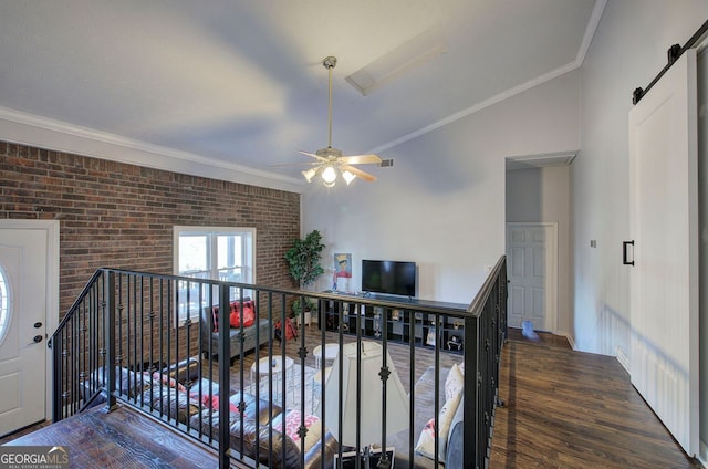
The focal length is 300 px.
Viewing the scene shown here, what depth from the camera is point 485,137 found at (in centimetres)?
468

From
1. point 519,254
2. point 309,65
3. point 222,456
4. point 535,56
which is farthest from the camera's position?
point 519,254

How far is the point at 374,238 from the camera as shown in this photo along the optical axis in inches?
223

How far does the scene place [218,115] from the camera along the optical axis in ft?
11.0

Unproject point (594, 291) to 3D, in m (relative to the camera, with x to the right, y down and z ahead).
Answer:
(2.84, 0.67, 3.53)

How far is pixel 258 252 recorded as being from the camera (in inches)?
219

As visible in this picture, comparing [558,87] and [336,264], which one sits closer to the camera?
[558,87]

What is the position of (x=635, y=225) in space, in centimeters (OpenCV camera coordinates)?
(191, -6, 203)

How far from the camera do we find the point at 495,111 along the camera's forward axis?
15.1 feet

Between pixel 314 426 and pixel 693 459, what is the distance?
82.4 inches

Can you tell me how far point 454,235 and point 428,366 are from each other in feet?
6.84

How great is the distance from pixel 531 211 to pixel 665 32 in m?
4.07

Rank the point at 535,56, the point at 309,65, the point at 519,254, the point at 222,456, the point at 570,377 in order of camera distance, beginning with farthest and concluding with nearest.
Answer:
the point at 519,254 > the point at 535,56 > the point at 309,65 > the point at 570,377 > the point at 222,456

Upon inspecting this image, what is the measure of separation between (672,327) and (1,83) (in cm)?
485

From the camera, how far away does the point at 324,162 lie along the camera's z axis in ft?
9.18

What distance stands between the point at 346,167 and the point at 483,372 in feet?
7.38

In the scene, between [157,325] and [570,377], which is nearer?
[570,377]

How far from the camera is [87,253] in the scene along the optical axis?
3.41m

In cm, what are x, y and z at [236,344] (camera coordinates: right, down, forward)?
(-183, 171, 464)

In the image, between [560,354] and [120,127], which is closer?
[560,354]

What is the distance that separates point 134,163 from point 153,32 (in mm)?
2162

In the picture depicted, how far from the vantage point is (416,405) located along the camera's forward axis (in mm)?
3059

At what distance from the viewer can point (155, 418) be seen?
194 centimetres
